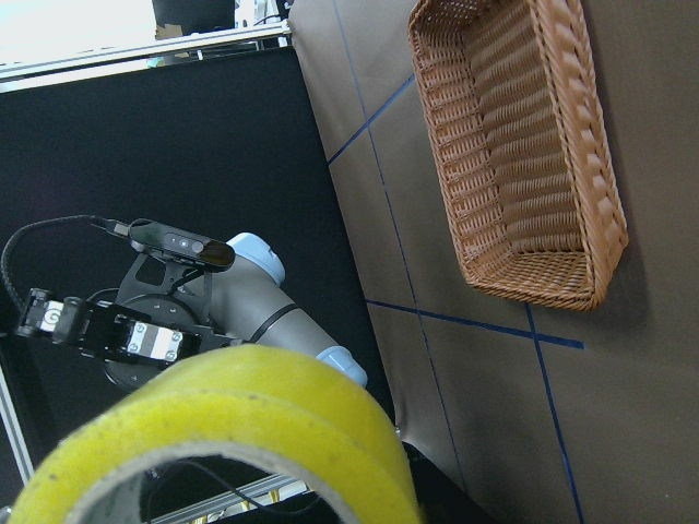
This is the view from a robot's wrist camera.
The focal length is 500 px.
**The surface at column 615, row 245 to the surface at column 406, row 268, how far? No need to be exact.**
61 cm

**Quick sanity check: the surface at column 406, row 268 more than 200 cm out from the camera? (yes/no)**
no

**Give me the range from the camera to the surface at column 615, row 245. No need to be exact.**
44 cm

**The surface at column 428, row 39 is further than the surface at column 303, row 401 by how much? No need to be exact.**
49 cm

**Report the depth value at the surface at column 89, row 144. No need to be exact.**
129 cm

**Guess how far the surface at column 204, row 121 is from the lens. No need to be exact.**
136 cm

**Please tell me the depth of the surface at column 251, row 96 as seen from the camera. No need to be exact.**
138 cm

